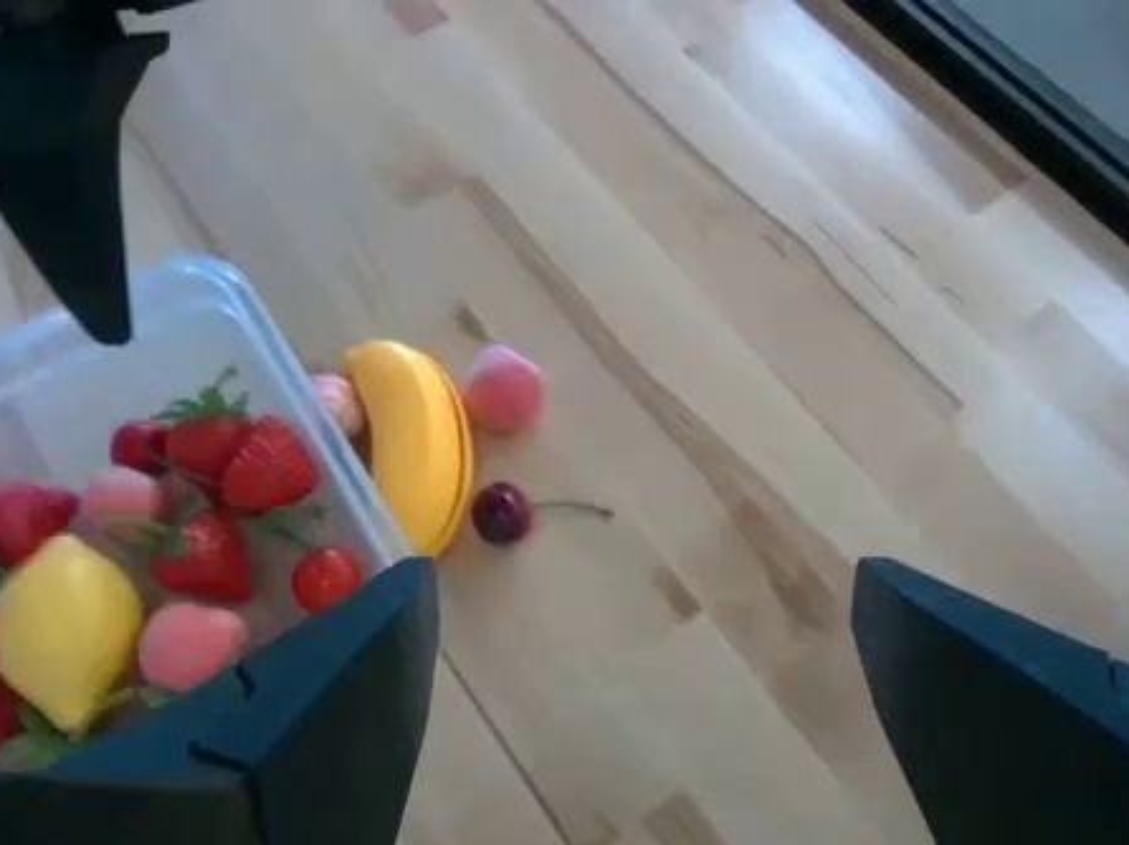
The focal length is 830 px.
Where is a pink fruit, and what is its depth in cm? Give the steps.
Position in the image: (507, 388)
Opposite edges: (481, 431), (525, 358)
Apparent span = sqrt((525 - 481)**2 + (431 - 358)**2) = 85 px
Physical span ~ 3.4 cm
Distance = focal length * physical span / apparent span = 830 * 3.4 / 85 = 33.2 cm
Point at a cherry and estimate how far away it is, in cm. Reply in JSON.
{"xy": [502, 514], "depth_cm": 30.2}
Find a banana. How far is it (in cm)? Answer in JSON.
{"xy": [418, 441], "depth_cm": 30.0}
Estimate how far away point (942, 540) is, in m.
0.324
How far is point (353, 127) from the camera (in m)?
0.398
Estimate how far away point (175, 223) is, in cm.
37.0
